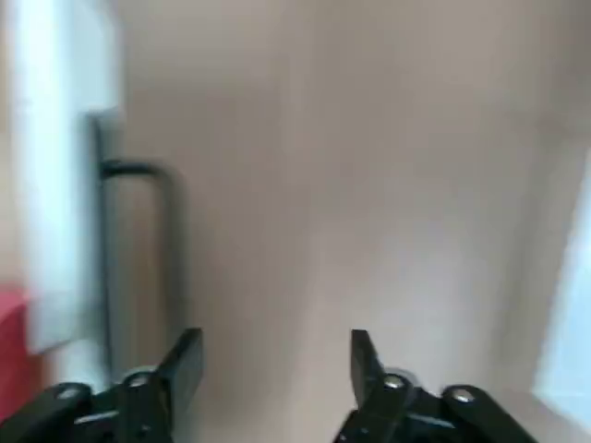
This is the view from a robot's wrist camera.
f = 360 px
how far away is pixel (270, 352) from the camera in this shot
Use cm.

31.2 cm.

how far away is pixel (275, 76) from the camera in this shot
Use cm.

29.4 cm.

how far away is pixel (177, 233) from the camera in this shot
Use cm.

28.8 cm.

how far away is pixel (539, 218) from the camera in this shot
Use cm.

37.4 cm.

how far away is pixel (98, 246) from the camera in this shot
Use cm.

14.7 cm.

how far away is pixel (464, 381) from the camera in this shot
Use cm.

36.7 cm.

